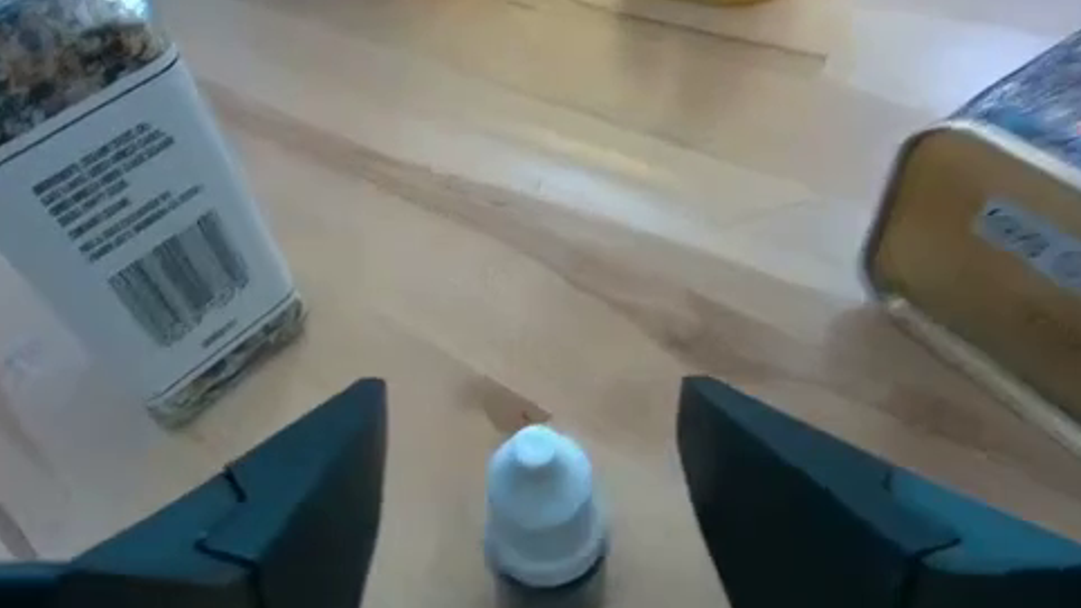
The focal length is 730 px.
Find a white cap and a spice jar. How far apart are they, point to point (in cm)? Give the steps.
White cap: pixel (546, 535), depth: about 9.7 cm
Spice jar: pixel (7, 52), depth: about 10.4 cm
Offset across the image: about 10.2 cm
Depth offset = 10.4 - 9.7 = 0.7 cm
Straight-line distance = sqrt(offset across the image^2 + depth offset^2) = sqrt(10.2^2 + 0.7^2) = 10.2 cm
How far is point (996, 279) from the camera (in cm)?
12.8
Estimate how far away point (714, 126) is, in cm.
20.1
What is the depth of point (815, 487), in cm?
7.4
